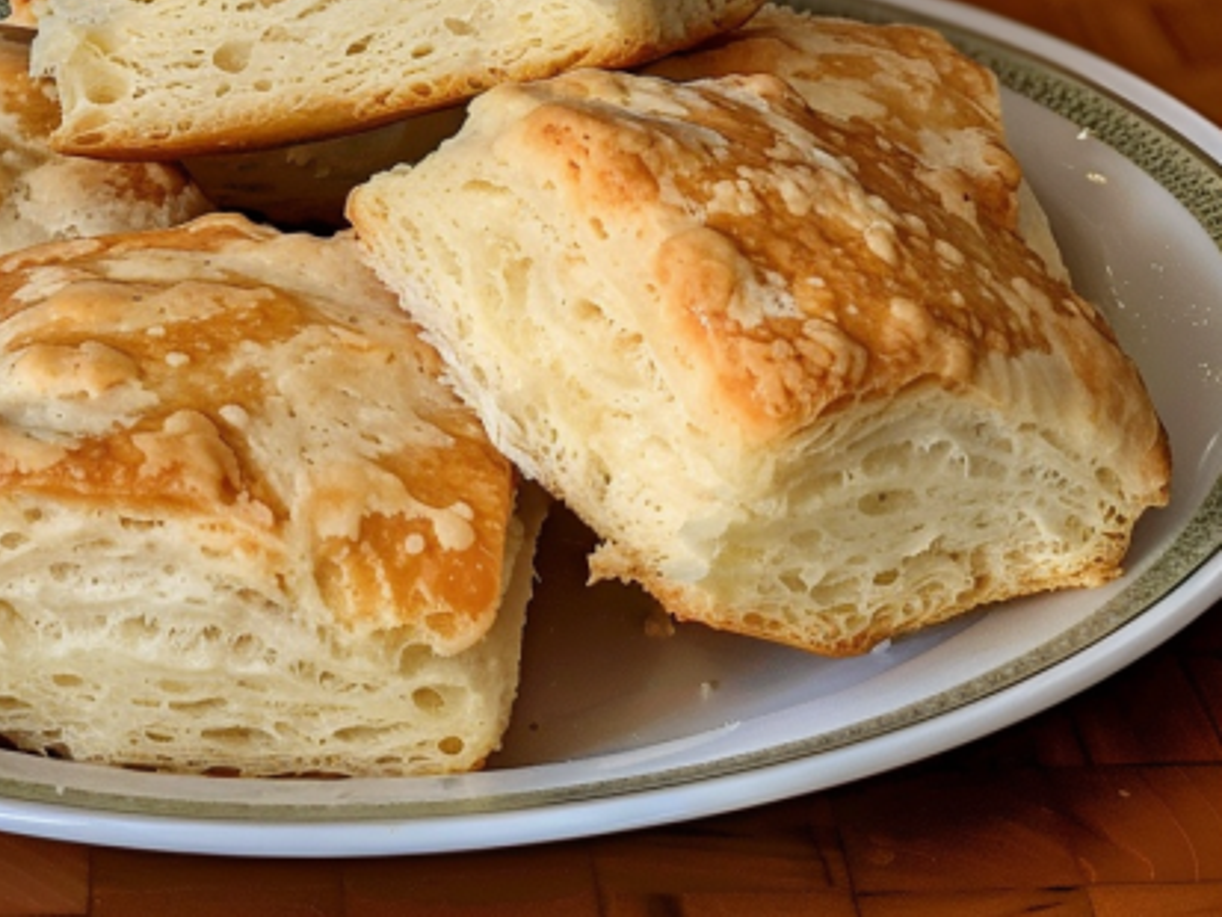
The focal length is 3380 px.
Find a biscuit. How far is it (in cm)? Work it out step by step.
Pixel: (770, 356)
Opposite edges: (392, 173), (1125, 533)
Size in pixels = √((1125 - 392)² + (533 - 173)²) = 817 px
Physical size ≈ 7.4 cm
Depth = focal length · physical size / size in pixels = 3380 · 7.4 / 817 = 30.6 cm
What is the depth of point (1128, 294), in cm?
35.2
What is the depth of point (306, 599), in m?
0.29
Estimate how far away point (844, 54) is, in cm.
35.6
